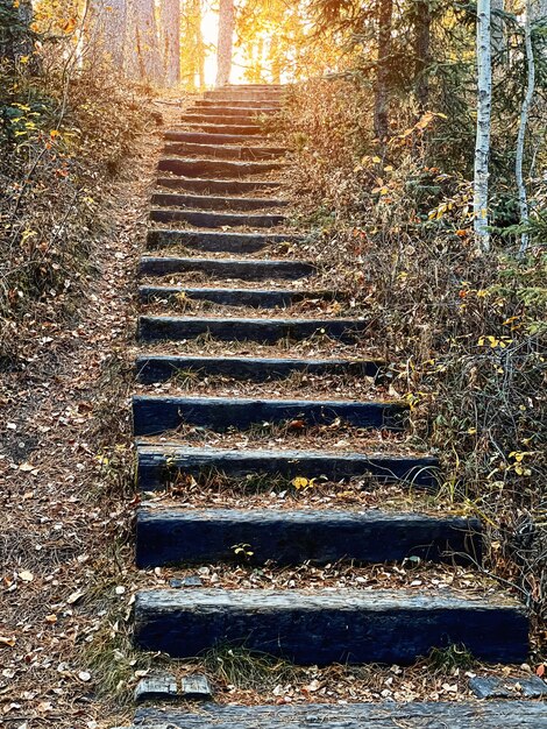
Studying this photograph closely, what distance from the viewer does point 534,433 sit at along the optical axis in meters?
3.84

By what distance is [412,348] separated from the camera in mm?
4914

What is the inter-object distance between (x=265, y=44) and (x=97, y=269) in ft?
63.7

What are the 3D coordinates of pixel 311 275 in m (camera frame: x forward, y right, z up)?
(6.36, 0.35, 0.82)

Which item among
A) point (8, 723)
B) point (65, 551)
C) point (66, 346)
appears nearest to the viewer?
point (8, 723)

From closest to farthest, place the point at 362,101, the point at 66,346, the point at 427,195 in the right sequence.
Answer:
the point at 66,346, the point at 427,195, the point at 362,101

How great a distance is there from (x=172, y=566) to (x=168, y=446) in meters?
0.83

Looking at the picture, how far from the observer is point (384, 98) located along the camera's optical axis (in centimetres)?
760

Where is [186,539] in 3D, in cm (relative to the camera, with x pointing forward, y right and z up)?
(364, -46, -93)

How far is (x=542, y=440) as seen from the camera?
3.93m

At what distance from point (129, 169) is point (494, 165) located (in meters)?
4.40

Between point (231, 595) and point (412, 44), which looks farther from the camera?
point (412, 44)

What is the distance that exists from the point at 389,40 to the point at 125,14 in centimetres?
723

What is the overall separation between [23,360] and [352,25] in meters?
5.45

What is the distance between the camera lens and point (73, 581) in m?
3.65

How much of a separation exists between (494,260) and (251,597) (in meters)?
3.07

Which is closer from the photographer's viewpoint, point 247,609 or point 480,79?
point 247,609

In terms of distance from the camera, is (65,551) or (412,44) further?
(412,44)

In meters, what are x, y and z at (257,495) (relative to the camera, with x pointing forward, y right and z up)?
(4.03, -0.09, -0.77)

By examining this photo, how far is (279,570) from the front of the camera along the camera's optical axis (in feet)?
12.1

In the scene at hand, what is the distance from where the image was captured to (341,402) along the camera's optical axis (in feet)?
15.2

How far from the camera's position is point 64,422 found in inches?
184

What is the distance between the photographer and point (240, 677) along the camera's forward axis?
3.14 metres
